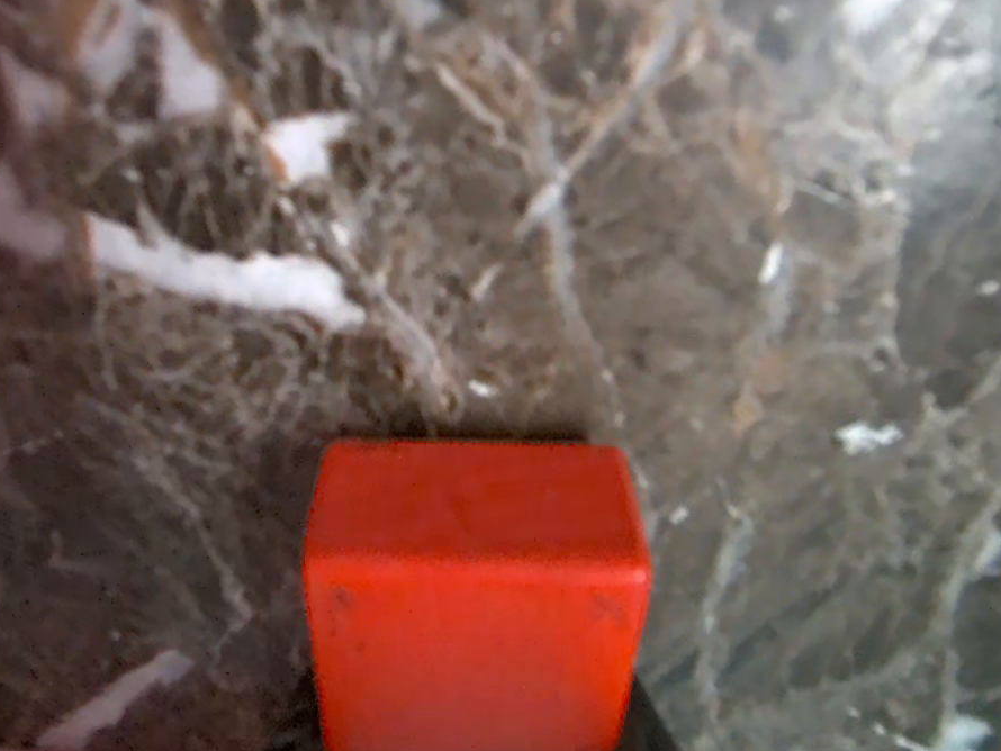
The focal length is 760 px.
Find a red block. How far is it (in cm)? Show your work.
Pixel: (478, 572)
Edge pixels: (316, 674), (631, 677)
Apparent size = √((631 − 316)² + (677 − 674)²) = 315 px
Real size ≈ 2.8 cm
Distance from the camera = focal length × real size ÷ apparent size = 760 × 2.8 ÷ 315 = 6.8 cm
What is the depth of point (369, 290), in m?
0.072
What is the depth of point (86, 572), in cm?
9.0
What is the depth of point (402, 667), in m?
0.067
